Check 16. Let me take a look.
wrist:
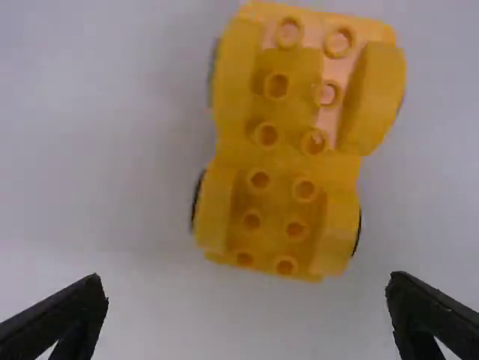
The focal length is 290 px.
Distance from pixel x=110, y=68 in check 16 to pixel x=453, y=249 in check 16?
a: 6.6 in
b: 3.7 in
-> a
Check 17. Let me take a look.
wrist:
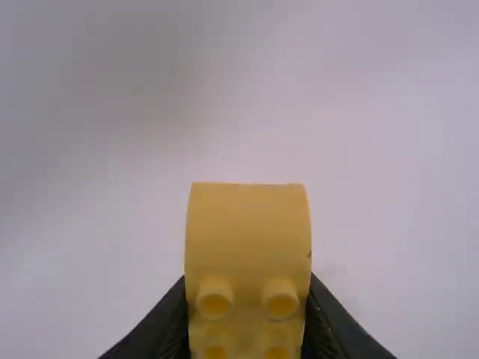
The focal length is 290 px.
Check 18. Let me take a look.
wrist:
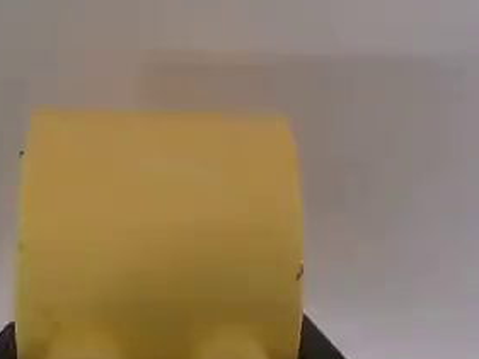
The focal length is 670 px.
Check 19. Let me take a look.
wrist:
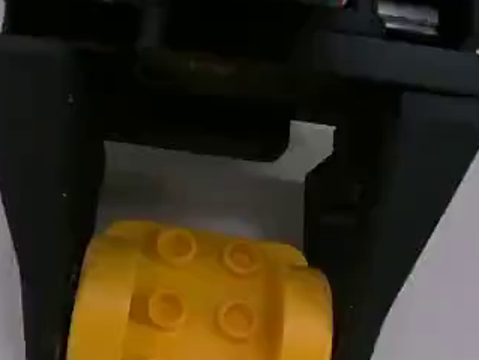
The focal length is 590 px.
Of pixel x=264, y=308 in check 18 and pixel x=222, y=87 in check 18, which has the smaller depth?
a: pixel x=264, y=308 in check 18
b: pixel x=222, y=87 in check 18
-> a
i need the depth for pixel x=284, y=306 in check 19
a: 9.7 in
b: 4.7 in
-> b
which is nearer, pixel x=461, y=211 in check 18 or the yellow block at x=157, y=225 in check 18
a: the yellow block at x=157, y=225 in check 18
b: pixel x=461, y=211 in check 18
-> a
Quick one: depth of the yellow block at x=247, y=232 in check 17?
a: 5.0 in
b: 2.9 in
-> b
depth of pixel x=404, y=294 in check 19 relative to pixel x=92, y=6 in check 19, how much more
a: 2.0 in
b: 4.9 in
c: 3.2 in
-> a
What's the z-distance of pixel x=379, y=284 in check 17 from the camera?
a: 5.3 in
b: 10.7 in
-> b
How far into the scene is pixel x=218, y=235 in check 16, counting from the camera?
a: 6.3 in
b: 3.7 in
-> b
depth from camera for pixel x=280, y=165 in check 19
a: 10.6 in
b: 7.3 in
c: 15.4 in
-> b
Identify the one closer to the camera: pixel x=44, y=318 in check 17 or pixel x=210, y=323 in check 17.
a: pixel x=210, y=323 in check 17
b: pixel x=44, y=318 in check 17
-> a
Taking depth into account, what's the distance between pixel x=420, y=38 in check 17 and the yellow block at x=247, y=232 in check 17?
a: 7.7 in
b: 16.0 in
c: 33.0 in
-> a
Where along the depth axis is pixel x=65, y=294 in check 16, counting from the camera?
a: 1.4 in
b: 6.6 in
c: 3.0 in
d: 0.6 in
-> c
